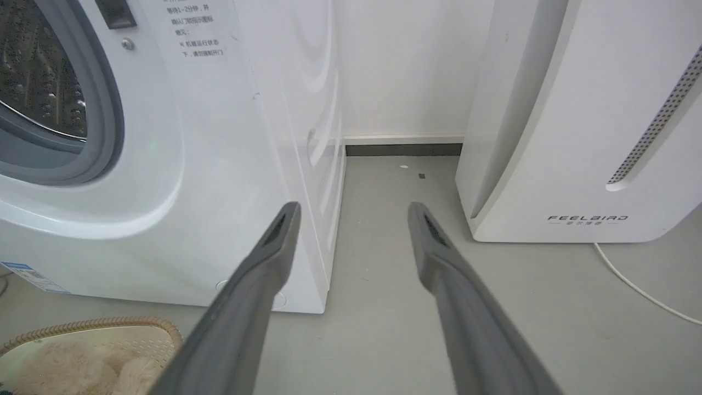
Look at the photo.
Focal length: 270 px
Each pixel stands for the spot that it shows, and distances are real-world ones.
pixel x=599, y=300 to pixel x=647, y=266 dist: 14.6 cm.
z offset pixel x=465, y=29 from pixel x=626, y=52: 30.7 cm.
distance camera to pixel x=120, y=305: 53.2 cm.
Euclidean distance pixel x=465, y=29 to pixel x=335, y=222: 51.9 cm.
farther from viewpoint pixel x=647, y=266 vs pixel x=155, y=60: Pixel x=647, y=266.
